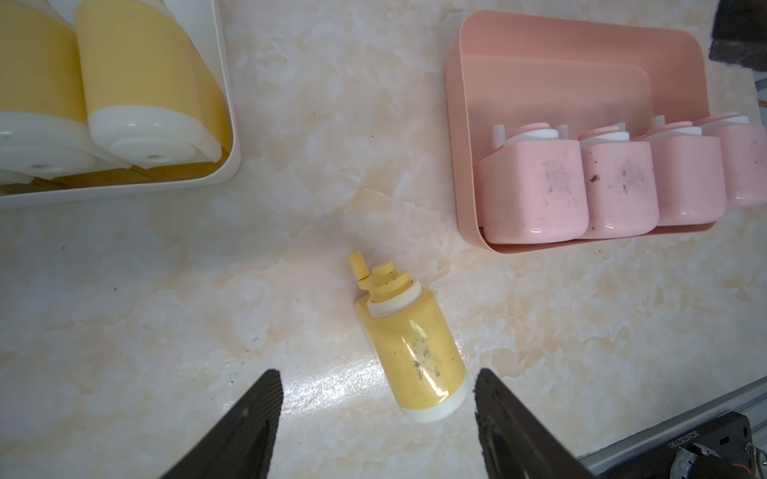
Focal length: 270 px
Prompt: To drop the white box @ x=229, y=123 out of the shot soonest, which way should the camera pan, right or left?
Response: Right.

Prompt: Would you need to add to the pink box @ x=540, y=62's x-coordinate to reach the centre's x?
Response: No.

